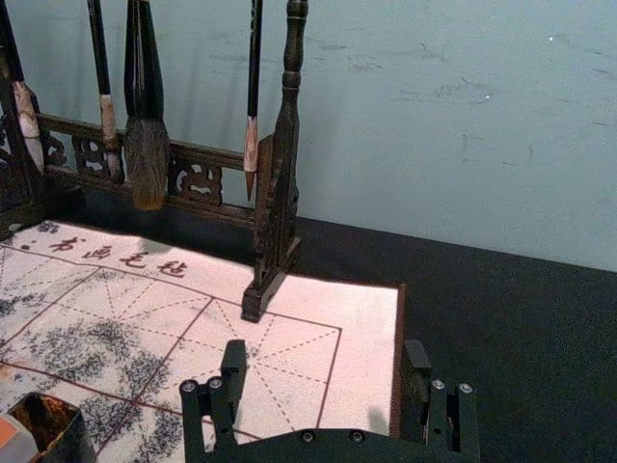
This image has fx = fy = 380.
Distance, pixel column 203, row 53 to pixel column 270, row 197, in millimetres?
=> 212 mm
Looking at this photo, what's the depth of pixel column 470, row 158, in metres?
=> 0.370 m
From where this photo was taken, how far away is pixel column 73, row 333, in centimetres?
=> 24.8 cm
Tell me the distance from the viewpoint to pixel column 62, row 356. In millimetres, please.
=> 232 mm
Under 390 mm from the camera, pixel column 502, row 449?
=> yes
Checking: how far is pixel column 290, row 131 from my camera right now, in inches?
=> 10.0 in
